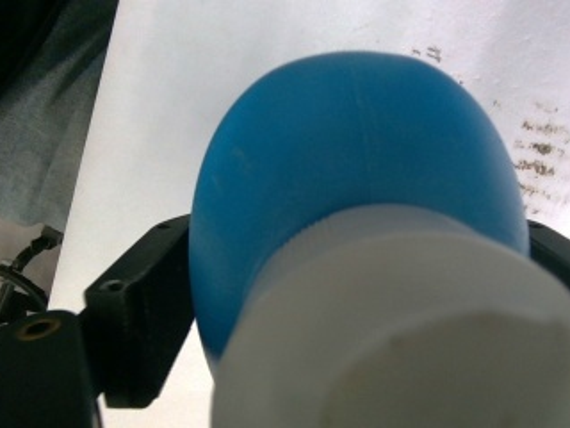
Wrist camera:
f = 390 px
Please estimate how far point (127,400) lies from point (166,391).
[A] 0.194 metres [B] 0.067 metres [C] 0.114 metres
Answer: A
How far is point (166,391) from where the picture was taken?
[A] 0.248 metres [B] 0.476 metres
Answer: A
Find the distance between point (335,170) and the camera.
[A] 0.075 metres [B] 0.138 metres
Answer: A
